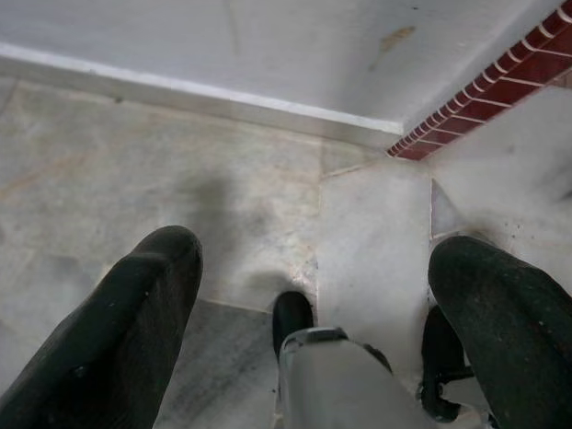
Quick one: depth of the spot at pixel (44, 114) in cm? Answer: Somewhere near 67.1 cm.
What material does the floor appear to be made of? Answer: The floor appears to be made of polished stone, similar to marble.
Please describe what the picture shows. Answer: The picture shows a downward view of a pale, stone-like floor beside a whitish wall with a strip of dark red tiles, with dark gripper fingers and a grey object in the foreground.
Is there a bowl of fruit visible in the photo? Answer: No, there is no bowl of fruit visible in the photo.
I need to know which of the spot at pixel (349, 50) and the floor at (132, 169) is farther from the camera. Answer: Looks like the floor at (132, 169).
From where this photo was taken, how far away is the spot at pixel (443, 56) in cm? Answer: Close to 41.2 cm.
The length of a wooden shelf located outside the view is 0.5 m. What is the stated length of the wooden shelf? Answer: 0.5 m
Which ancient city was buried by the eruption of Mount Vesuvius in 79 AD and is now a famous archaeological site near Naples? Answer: Pompeii
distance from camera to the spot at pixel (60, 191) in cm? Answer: Estimated at 65.6 cm.
